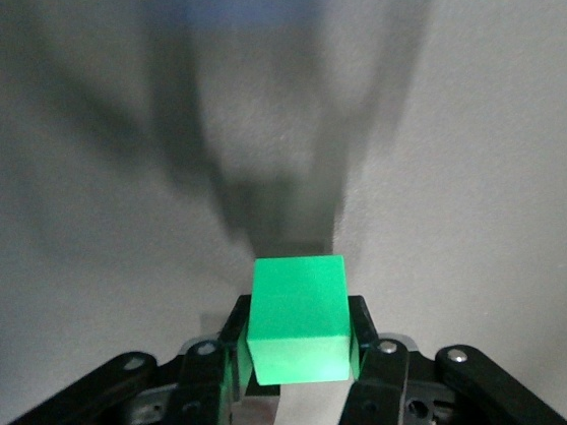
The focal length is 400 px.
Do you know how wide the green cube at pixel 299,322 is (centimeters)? 3.4
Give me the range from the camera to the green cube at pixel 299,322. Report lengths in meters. 0.134
